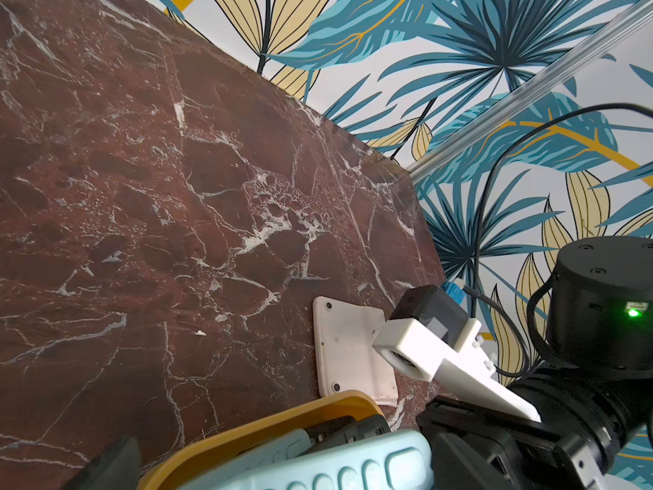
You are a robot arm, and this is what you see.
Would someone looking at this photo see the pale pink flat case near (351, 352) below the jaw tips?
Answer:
no
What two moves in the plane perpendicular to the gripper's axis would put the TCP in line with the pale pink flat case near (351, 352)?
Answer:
8.1 cm right; 16.3 cm down
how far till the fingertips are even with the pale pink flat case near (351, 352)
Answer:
23.6 cm
